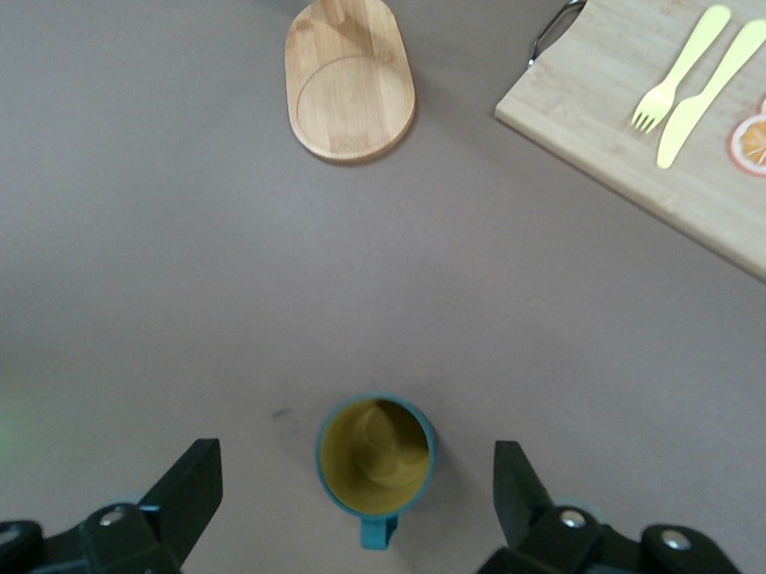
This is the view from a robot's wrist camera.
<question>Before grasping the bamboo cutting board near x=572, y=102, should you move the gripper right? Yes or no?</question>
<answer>Yes</answer>
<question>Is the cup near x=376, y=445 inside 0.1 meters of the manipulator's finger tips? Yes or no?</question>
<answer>No</answer>
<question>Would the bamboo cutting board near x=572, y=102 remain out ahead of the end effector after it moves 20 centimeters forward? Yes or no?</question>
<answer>Yes</answer>
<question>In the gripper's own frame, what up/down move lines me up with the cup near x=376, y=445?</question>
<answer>Down by 0.096 meters</answer>
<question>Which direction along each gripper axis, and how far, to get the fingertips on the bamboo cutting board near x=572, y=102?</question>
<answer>Right by 0.191 meters; up by 0.221 meters; forward by 0.306 meters</answer>
